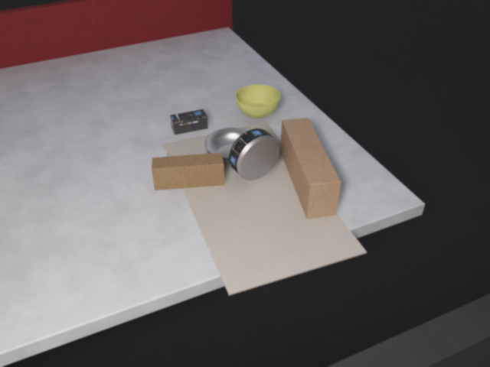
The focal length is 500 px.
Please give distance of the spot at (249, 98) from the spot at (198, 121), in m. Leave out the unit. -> 0.134
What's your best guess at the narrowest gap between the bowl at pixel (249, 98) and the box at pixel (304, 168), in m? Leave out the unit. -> 0.097
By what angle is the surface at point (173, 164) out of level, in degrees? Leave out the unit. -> 2
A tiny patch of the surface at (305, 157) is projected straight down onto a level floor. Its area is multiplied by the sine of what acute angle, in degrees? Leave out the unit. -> 90
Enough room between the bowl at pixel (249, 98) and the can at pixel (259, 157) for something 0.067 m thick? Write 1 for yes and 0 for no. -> 1
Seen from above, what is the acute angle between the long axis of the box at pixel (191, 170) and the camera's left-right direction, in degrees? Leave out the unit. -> 7
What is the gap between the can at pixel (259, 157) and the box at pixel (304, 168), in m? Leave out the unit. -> 0.014
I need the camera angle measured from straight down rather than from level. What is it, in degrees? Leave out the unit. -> 51
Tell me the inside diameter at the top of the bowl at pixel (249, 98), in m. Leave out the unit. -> 0.087
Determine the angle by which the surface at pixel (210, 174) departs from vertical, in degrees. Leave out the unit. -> 0
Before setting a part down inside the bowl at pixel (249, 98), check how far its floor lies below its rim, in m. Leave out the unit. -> 0.035
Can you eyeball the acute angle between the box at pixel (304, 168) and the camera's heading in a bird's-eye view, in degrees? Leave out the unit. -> 10
